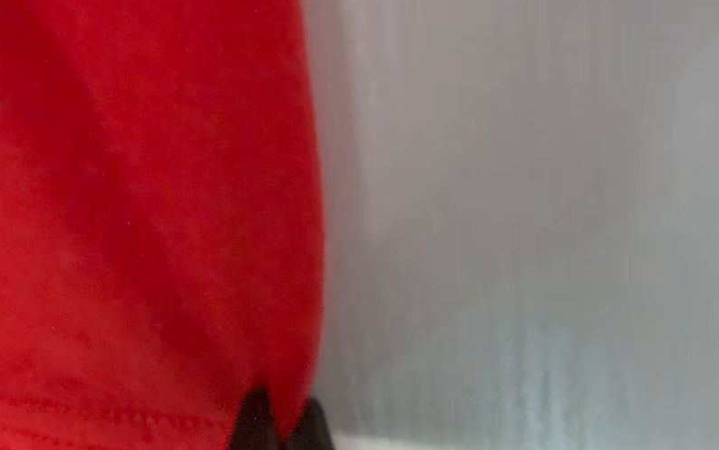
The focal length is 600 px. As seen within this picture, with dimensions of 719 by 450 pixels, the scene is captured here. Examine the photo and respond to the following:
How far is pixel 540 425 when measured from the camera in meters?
0.106

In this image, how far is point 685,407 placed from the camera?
0.103m

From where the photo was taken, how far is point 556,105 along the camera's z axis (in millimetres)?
79

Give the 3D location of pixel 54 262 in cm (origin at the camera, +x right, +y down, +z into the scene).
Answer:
(-4.7, 0.5, 9.0)

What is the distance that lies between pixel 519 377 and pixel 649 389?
0.018 m

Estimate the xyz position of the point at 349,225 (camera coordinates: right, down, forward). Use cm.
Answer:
(-0.2, -0.1, 8.9)

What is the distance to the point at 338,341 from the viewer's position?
10.0 cm

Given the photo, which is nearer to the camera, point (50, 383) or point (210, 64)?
point (210, 64)

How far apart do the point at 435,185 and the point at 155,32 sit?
0.138ft

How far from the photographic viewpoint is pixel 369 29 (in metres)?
0.074

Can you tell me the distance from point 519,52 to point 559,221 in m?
0.023

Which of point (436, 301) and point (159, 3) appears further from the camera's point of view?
point (436, 301)

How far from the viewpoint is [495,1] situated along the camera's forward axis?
72 millimetres

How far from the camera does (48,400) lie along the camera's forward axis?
106 millimetres

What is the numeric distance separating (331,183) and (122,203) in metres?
0.030

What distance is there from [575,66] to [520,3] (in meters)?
0.010

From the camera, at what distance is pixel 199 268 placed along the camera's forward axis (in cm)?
9.0

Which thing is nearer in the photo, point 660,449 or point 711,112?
point 711,112

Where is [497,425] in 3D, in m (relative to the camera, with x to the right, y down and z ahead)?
(0.020, 0.028, 0.107)

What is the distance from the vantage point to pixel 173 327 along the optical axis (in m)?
0.096

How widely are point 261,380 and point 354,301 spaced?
0.020 meters
